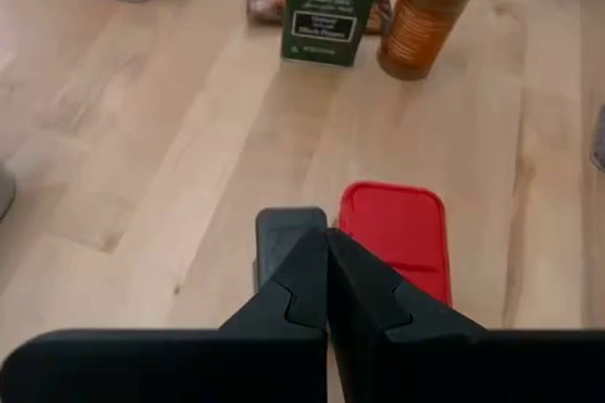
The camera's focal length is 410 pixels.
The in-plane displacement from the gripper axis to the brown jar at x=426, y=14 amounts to 8cm right and 7cm up.
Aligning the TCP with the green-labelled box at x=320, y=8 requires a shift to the right.
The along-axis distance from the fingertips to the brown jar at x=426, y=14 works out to 19cm.
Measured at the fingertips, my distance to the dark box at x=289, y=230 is 6cm.
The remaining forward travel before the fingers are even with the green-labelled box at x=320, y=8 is 20cm.
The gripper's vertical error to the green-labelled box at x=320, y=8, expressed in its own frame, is 7cm up.
